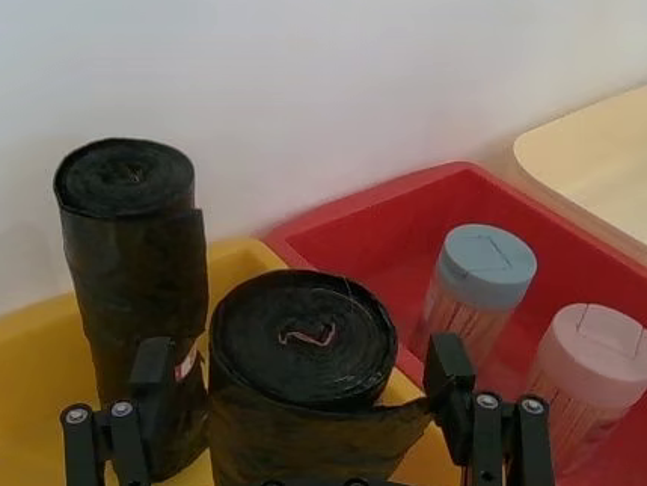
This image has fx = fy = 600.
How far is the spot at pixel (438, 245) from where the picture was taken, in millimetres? 443
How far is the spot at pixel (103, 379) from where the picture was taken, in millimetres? 222
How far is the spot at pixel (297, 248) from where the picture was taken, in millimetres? 342
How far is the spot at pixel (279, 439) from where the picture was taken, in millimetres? 133
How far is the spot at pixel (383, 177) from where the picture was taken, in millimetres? 388
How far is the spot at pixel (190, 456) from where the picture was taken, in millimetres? 266
